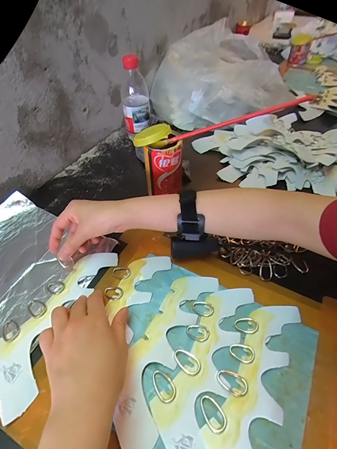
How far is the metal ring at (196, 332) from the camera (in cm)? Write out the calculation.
Edges: (186, 333), (209, 333)
Physical span ≈ 3.0 cm
Span in the image = 209 − 186 = 23 px
Focal length ≈ 240 px
Depth = focal length × physical span / span in the image = 240 × 3.0 / 23 = 31.3 cm
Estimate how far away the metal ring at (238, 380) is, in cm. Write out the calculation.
Edges: (217, 372), (247, 392)
Physical span ≈ 4.1 cm
Span in the image = √((247 − 217)² + (392 − 372)²) = 36 px
Depth = focal length × physical span / span in the image = 240 × 4.1 / 36 = 27.3 cm
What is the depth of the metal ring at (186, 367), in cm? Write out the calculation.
Edges: (175, 350), (198, 373)
Physical span ≈ 3.8 cm
Span in the image = √((198 − 175)² + (373 − 350)²) = 33 px
Depth = focal length × physical span / span in the image = 240 × 3.8 / 33 = 27.6 cm
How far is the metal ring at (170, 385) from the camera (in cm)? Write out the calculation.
Edges: (154, 371), (172, 401)
Physical span ≈ 3.9 cm
Span in the image = √((172 − 154)² + (401 − 371)²) = 35 px
Depth = focal length × physical span / span in the image = 240 × 3.9 / 35 = 26.7 cm
